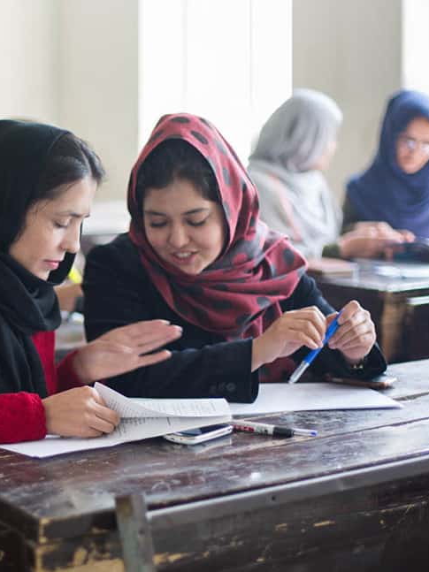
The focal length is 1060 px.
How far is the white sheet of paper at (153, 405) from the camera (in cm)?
145.7
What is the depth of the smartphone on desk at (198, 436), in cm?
140.9
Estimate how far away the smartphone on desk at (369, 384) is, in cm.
178.2
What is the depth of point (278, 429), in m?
1.443
